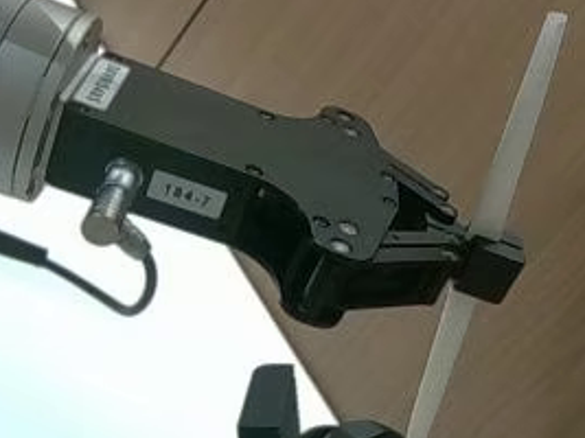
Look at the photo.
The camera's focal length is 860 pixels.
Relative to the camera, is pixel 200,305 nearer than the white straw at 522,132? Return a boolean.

False

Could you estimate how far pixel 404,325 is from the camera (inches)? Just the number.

22.6

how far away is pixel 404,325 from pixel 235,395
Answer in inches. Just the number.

4.6

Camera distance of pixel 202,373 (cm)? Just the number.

54.5

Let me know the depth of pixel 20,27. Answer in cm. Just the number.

23.5

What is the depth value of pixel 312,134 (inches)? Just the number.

10.8

